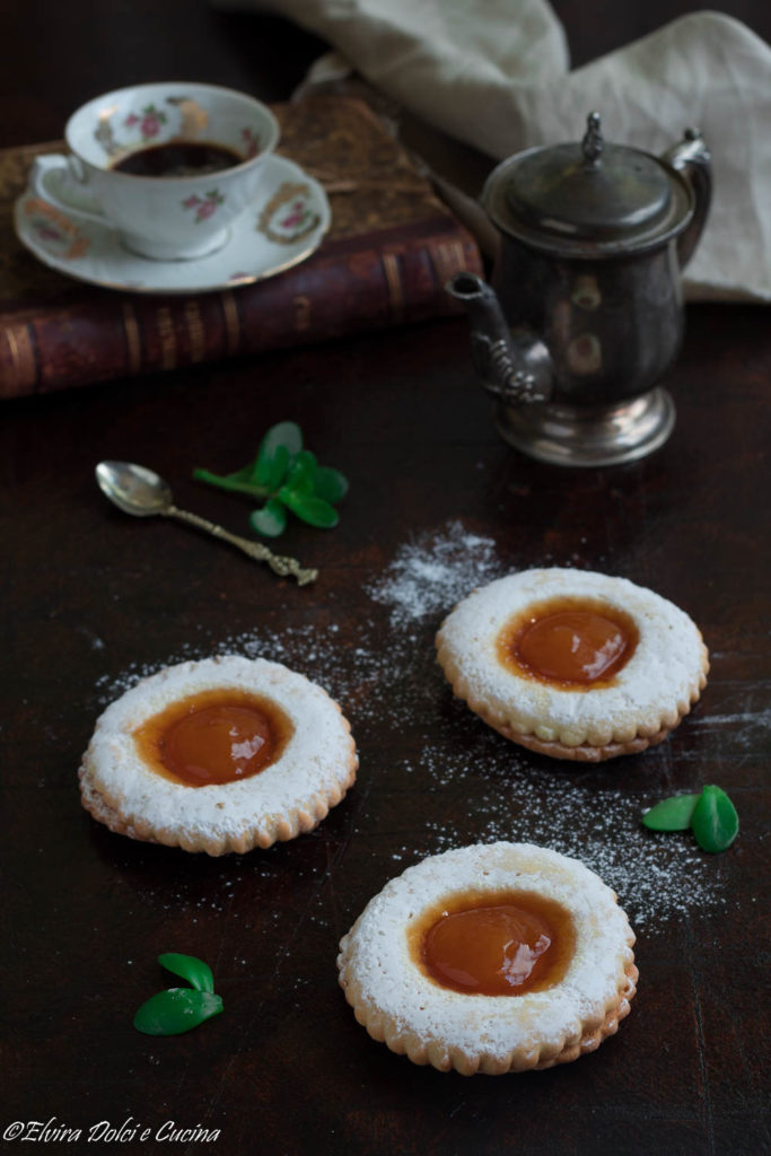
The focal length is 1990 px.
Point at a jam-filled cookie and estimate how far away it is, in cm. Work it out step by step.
Pixel: (490, 961)
Opposite edges: (340, 970), (631, 952)
Size in the image = √((631 − 340)² + (970 − 952)²) = 292 px
True size ≈ 8.4 cm
Depth = focal length × true size ÷ size in the image = 1990 × 8.4 ÷ 292 = 57.2 cm
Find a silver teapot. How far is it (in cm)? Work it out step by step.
Pixel: (586, 292)
Opposite edges: (559, 463), (596, 115)
Size in the image = √((596 − 559)² + (463 − 115)²) = 350 px
True size ≈ 12.6 cm
Depth = focal length × true size ÷ size in the image = 1990 × 12.6 ÷ 350 = 71.6 cm
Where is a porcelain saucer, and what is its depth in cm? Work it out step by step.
Pixel: (225, 269)
Opposite edges: (35, 254), (329, 227)
Size in the image = √((329 − 35)² + (254 − 227)²) = 295 px
True size ≈ 11.9 cm
Depth = focal length × true size ÷ size in the image = 1990 × 11.9 ÷ 295 = 80.3 cm
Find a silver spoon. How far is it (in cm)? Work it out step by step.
Pixel: (160, 500)
Opposite edges: (96, 469), (314, 579)
Size in the image = √((314 − 96)² + (579 − 469)²) = 244 px
True size ≈ 9.1 cm
Depth = focal length × true size ÷ size in the image = 1990 × 9.1 ÷ 244 = 74.2 cm
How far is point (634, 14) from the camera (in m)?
1.03
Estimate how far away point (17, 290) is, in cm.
79.4
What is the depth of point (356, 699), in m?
0.67
